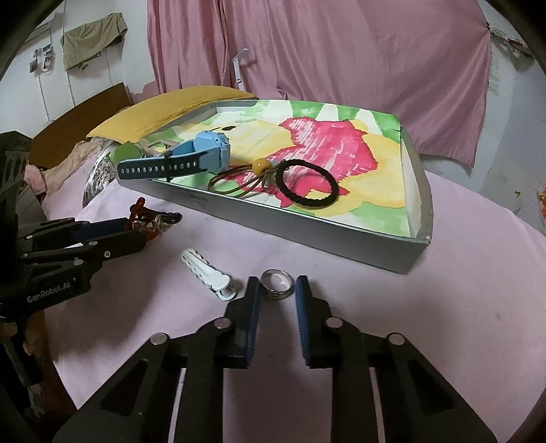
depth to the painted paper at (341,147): 9.7 in
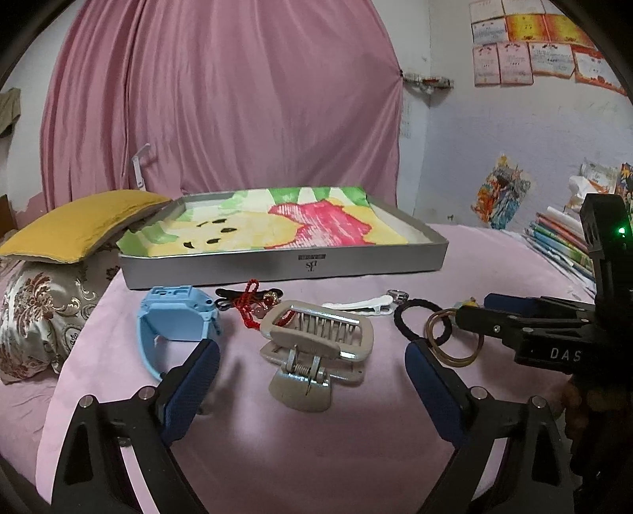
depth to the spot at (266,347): 5.5 in
